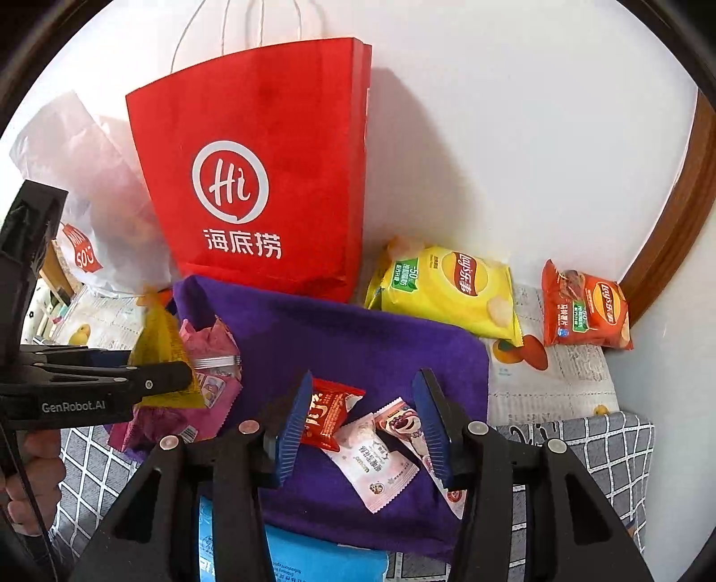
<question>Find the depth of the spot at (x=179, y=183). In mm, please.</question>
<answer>The depth is 207 millimeters.</answer>
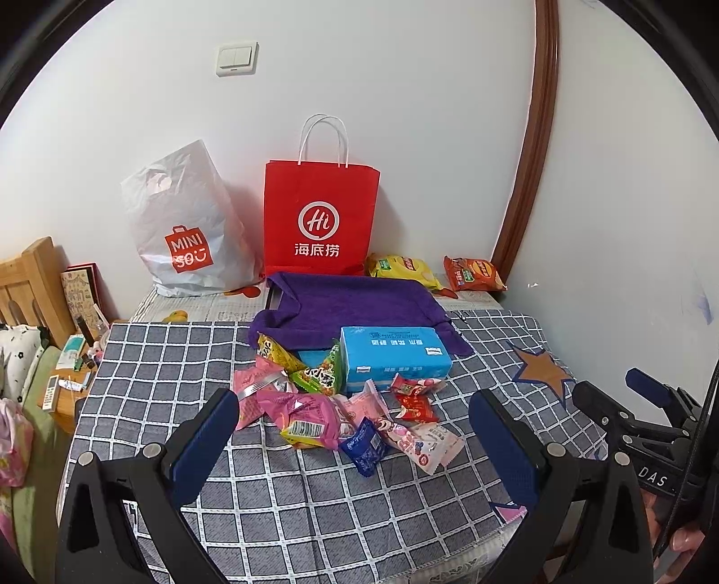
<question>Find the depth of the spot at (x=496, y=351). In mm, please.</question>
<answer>The depth is 505 millimeters.</answer>
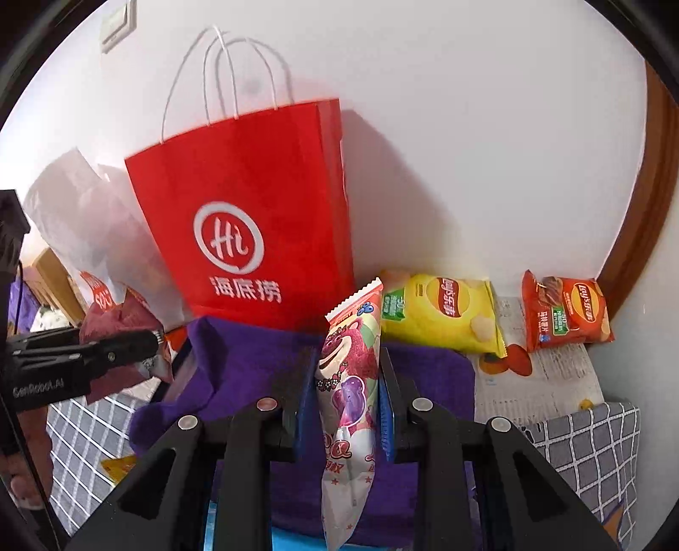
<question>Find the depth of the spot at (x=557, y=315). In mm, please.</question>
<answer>The depth is 280 millimeters.</answer>
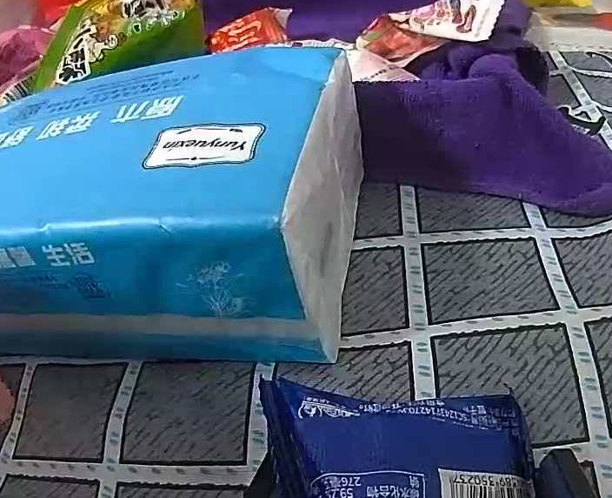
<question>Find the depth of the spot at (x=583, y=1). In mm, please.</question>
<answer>The depth is 319 millimeters.</answer>
